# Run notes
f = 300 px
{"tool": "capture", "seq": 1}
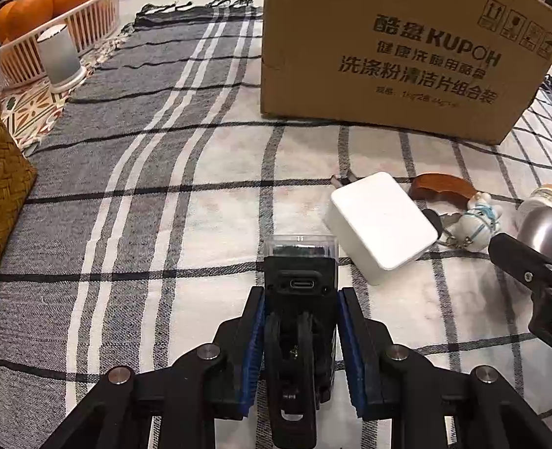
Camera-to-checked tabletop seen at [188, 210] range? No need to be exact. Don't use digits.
Eighteen centimetres
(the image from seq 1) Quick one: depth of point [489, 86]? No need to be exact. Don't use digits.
Seventeen centimetres
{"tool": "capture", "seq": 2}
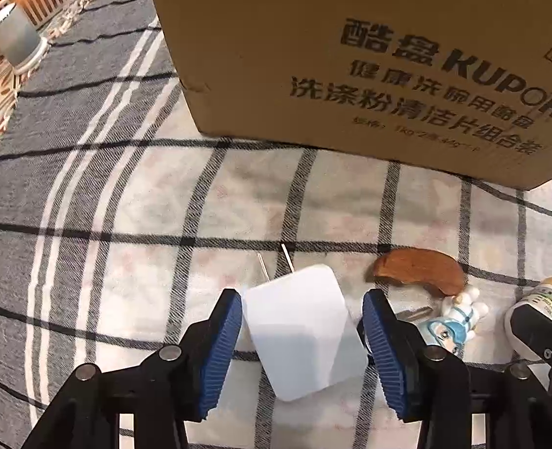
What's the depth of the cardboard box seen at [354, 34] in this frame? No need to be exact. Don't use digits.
Eight centimetres
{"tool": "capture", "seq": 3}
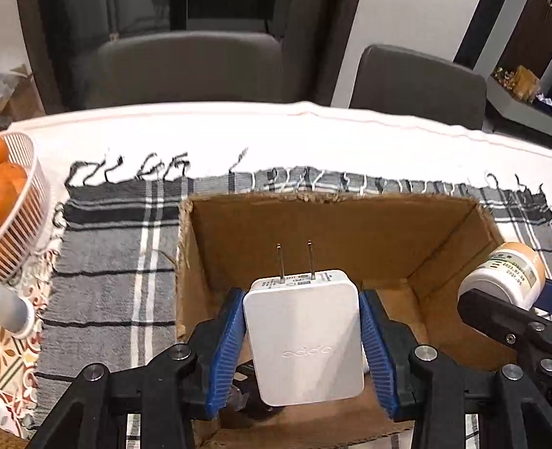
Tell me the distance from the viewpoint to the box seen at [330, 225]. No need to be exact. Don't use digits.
Twenty-two centimetres
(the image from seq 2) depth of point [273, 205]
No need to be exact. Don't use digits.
Sixteen centimetres
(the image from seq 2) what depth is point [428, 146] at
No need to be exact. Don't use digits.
Fourteen centimetres
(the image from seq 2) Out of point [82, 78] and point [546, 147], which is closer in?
Point [546, 147]
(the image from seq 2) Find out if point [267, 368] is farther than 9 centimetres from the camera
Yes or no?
Yes
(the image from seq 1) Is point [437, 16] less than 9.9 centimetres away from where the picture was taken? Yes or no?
No
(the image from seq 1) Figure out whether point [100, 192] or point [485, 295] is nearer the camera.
Point [485, 295]
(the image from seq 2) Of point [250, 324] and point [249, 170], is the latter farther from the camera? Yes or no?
Yes
